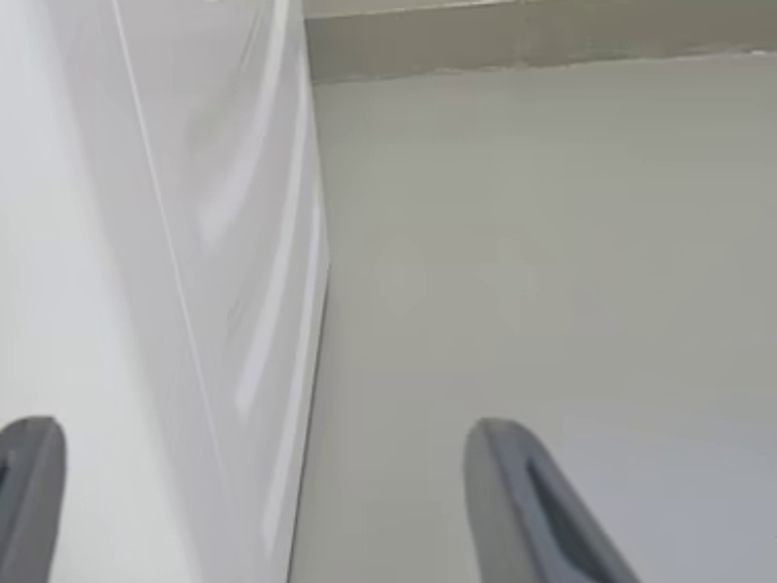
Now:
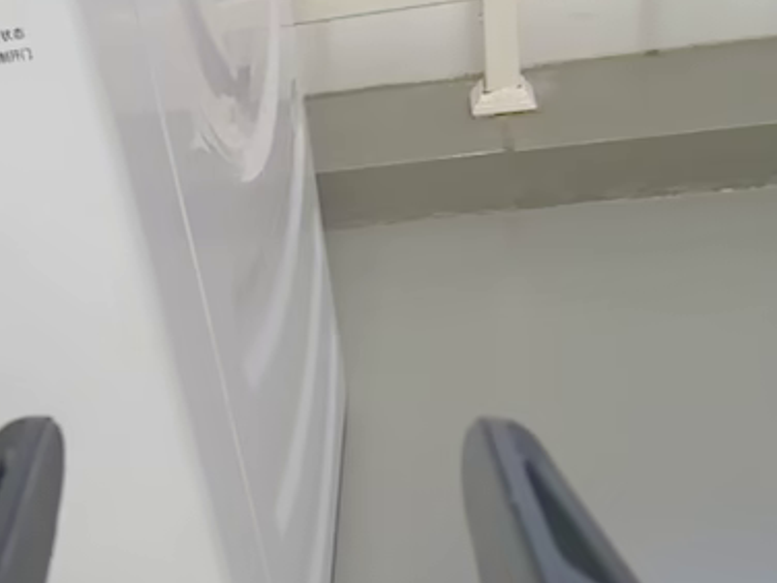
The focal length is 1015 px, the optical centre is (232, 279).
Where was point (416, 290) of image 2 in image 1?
[410, 153]
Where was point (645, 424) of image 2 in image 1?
[655, 304]
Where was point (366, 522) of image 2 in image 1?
[344, 402]
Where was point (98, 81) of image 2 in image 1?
out of view
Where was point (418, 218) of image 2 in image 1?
[416, 75]
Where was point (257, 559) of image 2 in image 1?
[211, 447]
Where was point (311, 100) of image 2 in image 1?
out of view
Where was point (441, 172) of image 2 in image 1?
[443, 24]
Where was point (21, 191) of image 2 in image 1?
out of view
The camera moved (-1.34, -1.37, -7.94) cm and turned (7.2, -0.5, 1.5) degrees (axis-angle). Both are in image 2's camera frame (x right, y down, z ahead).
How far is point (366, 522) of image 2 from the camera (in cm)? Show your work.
Match in image 1: (344, 402)
Lens distortion: small
Without the rotation = (344, 402) rotated by (-7.2, 0.5, -1.5) degrees = (361, 531)
Parallax in y = 531 − 522 = 9 px, too small to triangulate
Estimated depth ≈ 73.4 cm
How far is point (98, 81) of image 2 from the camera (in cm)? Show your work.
Match in image 1: out of view, so can't triangulate
Estimated depth ≈ 30.6 cm
